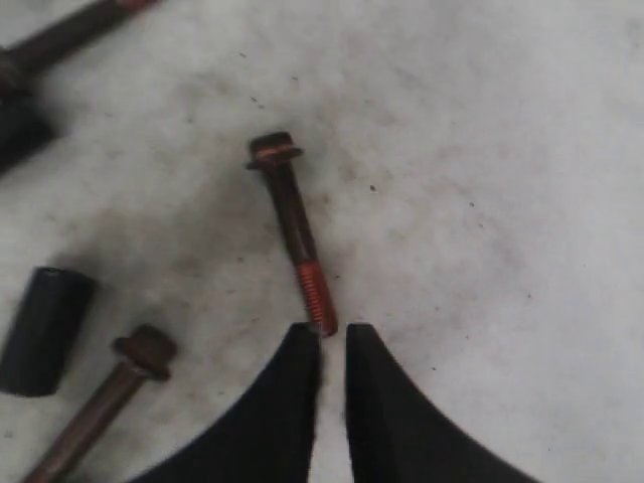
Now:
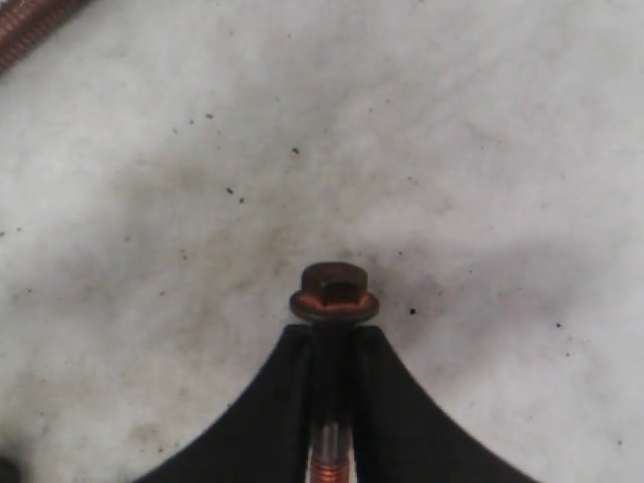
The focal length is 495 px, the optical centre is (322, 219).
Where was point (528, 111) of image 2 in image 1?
[437, 66]
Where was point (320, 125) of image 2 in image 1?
[308, 63]
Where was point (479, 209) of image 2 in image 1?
[413, 126]
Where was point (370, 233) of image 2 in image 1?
[343, 136]
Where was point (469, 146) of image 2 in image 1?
[403, 84]
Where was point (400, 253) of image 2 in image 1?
[364, 151]
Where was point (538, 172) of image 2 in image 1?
[448, 105]
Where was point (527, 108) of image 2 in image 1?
[436, 64]
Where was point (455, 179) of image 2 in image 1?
[395, 105]
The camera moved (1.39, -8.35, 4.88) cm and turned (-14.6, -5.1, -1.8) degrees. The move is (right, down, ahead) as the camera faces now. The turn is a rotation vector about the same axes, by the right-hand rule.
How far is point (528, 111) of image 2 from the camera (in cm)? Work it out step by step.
In image 1: (437, 66)
Lens distortion: small
With the camera's turn undone = (437, 66) rotated by (14.6, 5.1, 1.8) degrees = (510, -89)
Parallax in y = -89 − 111 = -200 px
Pixels from centre = -89 − 219 = -308 px
Depth = (focal length × move down − pixels from centre × move ahead) ÷ parallax = (495 × (-8.35) − (-308) × 4.88) ÷ (-200) = (-4133.25 − (-1503.04)) ÷ (-200) = -2630.21 ÷ (-200) = 13.2 cm
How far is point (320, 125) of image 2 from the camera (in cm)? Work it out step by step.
In image 1: (308, 63)
Lens distortion: small
With the camera's turn undone = (308, 63) rotated by (14.6, 5.1, 1.8) degrees = (361, -92)
Parallax in y = -92 − 125 = -217 px
Pixels from centre = -92 − 219 = -311 px
Depth = (focal length × move down − pixels from centre × move ahead) ÷ parallax = (495 × (-8.35) − (-311) × 4.88) ÷ (-217) = (-4133.25 − (-1517.68)) ÷ (-217) = -2615.57 ÷ (-217) = 12.1 cm
